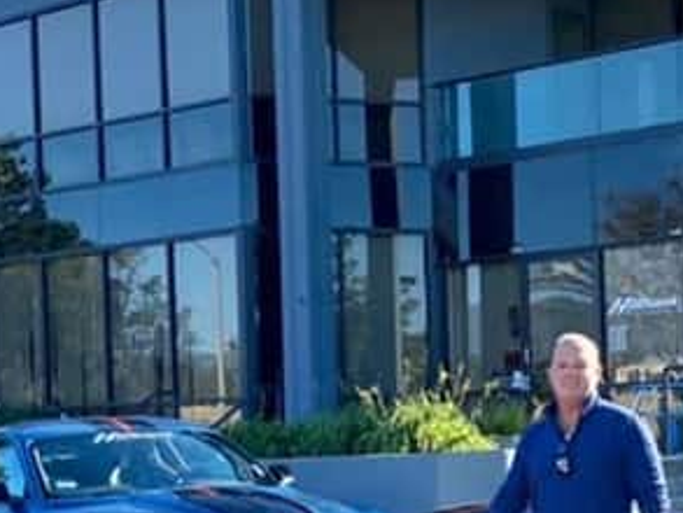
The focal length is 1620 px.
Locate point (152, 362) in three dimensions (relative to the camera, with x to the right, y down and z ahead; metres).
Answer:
(-2.37, 1.34, 20.73)

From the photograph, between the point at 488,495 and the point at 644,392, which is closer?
the point at 488,495

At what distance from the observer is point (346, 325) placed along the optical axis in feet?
64.4

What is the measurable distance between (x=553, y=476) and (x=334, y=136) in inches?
584

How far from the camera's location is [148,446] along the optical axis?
10362 mm

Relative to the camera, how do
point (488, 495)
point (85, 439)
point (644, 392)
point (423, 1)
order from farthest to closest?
point (423, 1) → point (644, 392) → point (488, 495) → point (85, 439)

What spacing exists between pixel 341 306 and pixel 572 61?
13.2ft

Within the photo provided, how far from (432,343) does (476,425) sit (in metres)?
5.81

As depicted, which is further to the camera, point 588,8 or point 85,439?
point 588,8

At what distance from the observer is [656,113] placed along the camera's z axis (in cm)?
1815

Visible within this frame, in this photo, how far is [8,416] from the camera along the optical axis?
21463 millimetres

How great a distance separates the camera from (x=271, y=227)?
64.4ft

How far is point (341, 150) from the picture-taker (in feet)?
65.6

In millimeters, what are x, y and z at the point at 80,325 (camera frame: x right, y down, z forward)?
(-3422, 910, 21702)

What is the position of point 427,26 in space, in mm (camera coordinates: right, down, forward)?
(1117, -2956, 20960)

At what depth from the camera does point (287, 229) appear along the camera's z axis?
62.1 feet

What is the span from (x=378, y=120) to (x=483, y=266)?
7.41ft

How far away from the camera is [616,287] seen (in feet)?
61.9

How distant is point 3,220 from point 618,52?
8.98 meters

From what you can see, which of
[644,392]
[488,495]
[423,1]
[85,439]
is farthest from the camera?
[423,1]

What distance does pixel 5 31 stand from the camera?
74.1 feet

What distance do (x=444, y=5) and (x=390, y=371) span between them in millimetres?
4873

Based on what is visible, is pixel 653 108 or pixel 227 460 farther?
pixel 653 108
